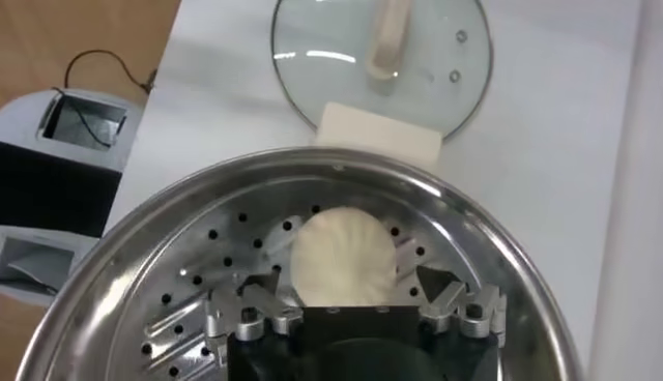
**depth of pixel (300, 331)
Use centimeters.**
15.0

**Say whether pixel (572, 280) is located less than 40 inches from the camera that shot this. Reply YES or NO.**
YES

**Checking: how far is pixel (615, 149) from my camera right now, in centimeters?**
43.7

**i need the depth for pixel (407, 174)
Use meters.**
0.225

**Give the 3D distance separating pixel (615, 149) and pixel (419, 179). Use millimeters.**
372

